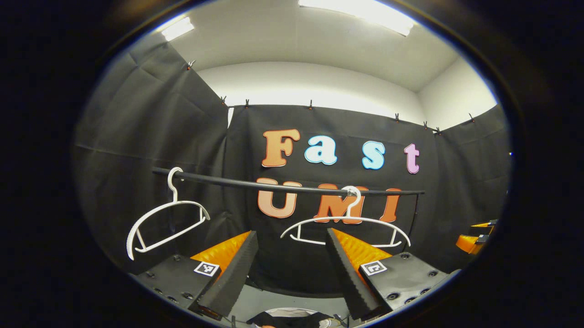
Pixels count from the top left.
So how far away from us is the spot at column 392, row 193 in this picture in cm? Leave out the unit. Answer: 33.1
Okay, how far behind the spot at column 203, row 106 does the spot at column 318, row 83 sit in cm? Leave out the unit. Answer: 35.5
Distance of the spot at column 341, row 155 from the lens in cm? Leave out the unit. Answer: 102.2
depth of the spot at column 281, row 59
Use cm. Leave out the unit. Answer: 141.0
What is the depth value of the spot at column 294, row 200 in cm? Leave out the unit. Answer: 102.0
